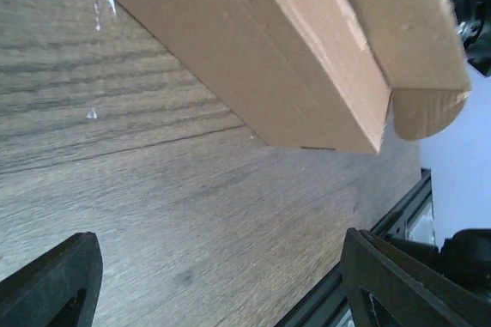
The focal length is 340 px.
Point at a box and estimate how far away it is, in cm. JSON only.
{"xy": [312, 22], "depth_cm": 16.2}
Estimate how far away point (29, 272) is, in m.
0.068
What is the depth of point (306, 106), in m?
0.208
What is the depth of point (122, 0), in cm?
18.5
